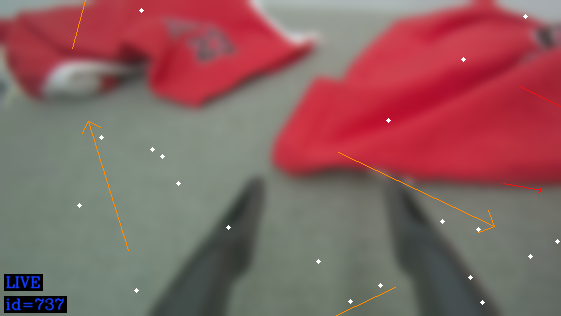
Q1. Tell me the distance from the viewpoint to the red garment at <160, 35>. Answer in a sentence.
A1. The depth is 23.9 centimetres.

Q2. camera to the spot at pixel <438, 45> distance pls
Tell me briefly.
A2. Around 23.5 centimetres.

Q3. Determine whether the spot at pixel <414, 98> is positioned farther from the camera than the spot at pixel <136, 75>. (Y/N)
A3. N

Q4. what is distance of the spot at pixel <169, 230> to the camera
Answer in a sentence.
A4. The depth is 16.1 centimetres.

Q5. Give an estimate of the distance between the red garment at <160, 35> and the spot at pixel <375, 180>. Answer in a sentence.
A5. My estimate is 19.3 centimetres.

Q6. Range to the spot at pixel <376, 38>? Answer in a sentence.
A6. The spot at pixel <376, 38> sits about 27.7 centimetres away.

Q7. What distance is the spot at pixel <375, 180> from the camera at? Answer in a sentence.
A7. The spot at pixel <375, 180> sits about 16.6 centimetres away.

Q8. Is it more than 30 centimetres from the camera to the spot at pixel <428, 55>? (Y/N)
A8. N

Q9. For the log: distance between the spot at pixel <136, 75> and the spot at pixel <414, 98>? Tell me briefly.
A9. 22.5 centimetres or so.

